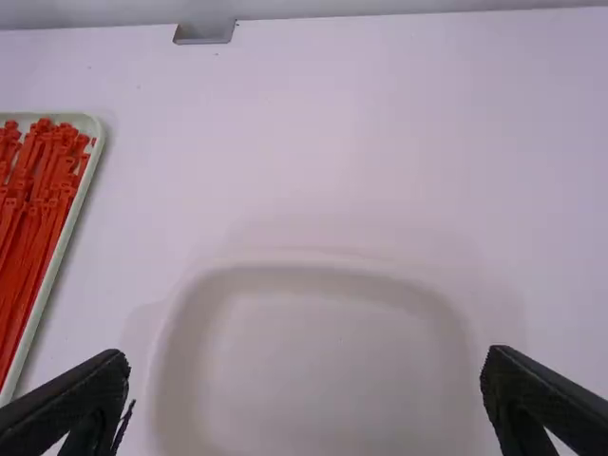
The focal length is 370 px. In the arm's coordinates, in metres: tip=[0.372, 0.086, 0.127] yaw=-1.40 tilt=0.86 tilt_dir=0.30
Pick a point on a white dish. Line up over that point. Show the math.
White dish: pixel (313, 275)
Where the gripper would land: (344, 381)
Error right in the image ≈ -0.015 m
Error up in the image ≈ 0.064 m
Image right, in the arm's axes = (cos(yaw), sin(yaw)) = (cos(-1.40), sin(-1.40)) = (0.170, -0.985)
Image up, in the arm's axes = (-sin(yaw), cos(yaw)) = (0.985, 0.170)
Move = error right · image right + error up · image up = -0.015 · (0.170, -0.985) + 0.064 · (0.985, 0.170) = (0.060, 0.026) m
Goal = tip + move = (0.372, 0.086) + (0.060, 0.026) = (0.432, 0.112) m
Distance to move = √(0.060² + 0.026²) = 0.065 m
Already lined up (within 0.02 m)? 0.065 ≥ 0.02, so no
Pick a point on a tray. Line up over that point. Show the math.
Tray: pixel (71, 218)
Where the gripper would land: (344, 381)
Error right in the image ≈ -0.217 m
Error up in the image ≈ 0.125 m
Image right, in the arm's axes = (cos(yaw), sin(yaw)) = (cos(-1.40), sin(-1.40)) = (0.170, -0.985)
Image up, in the arm's axes = (-sin(yaw), cos(yaw)) = (0.985, 0.170)
Move = error right · image right + error up · image up = -0.217 · (0.170, -0.985) + 0.125 · (0.985, 0.170) = (0.086, 0.235) m
Goal = tip + move = (0.372, 0.086) + (0.086, 0.235) = (0.458, 0.321) m
Distance to move = √(0.086² + 0.235²) = 0.250 m
Already lined up (within 0.02 m)? 0.250 ≥ 0.02, so no
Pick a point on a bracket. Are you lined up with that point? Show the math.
Bracket: pixel (204, 32)
Where the gripper would land: (344, 381)
Error right in the image ≈ -0.132 m
Error up in the image ≈ 0.345 m
Image right, in the arm's axes = (cos(yaw), sin(yaw)) = (cos(-1.40), sin(-1.40)) = (0.170, -0.985)
Image up, in the arm's axes = (-sin(yaw), cos(yaw)) = (0.985, 0.170)
Move = error right · image right + error up · image up = -0.132 · (0.170, -0.985) + 0.345 · (0.985, 0.170) = (0.317, 0.189) m
Goal = tip + move = (0.372, 0.086) + (0.317, 0.189) = (0.689, 0.275) m
Distance to move = √(0.317² + 0.189²) = 0.369 m
Lined up (within 0.02 m)? 0.369 ≥ 0.02, so no
